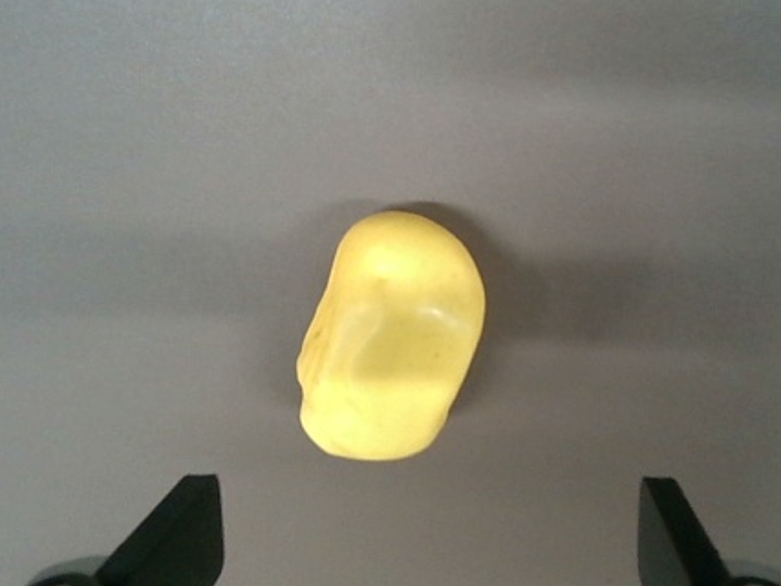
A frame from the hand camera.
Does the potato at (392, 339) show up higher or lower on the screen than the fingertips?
higher
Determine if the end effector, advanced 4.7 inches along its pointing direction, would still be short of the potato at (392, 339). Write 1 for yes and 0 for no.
0
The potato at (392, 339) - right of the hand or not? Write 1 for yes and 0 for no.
0
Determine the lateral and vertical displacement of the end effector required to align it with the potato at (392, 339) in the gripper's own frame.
0.6 inches left; 1.2 inches up
